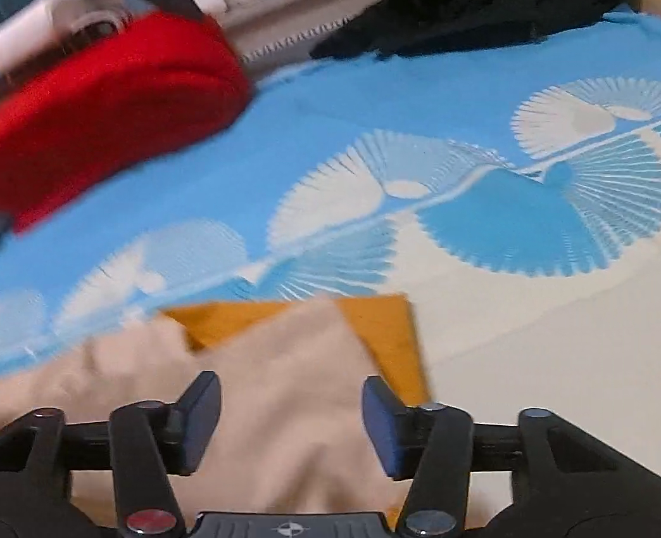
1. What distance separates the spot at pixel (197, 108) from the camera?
79.1 cm
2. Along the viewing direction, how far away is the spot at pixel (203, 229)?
57.5 cm
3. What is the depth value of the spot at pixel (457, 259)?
37.9 cm
